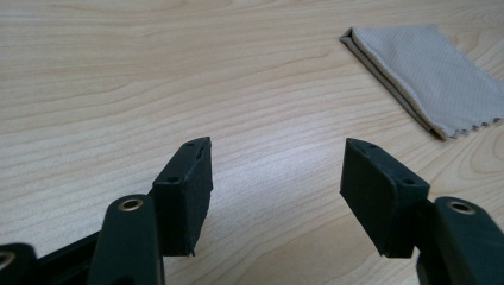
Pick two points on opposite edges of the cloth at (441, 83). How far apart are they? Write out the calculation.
True size ≈ 13.0 cm
Edge pixels: (386, 28), (484, 126)
Size in the image = √((484 - 386)² + (126 - 28)²) = 139 px
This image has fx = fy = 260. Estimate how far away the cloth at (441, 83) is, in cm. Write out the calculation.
Depth = focal length · true size / size in the image = 260 · 13.0 / 139 = 24.3 cm
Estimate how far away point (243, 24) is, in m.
0.221
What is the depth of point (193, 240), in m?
0.076
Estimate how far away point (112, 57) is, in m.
0.168
